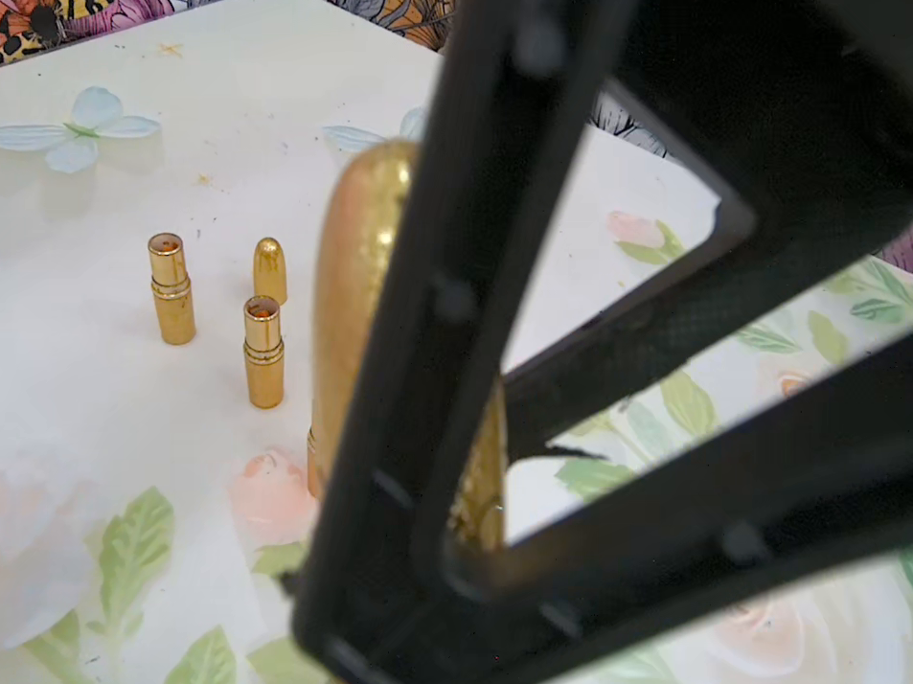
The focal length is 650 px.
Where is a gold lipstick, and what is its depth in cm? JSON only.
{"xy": [173, 306], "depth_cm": 34.2}
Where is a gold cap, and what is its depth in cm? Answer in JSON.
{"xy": [269, 258], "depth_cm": 37.0}
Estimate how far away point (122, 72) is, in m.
0.549
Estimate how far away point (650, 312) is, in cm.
9.0
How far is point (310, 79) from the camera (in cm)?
59.1
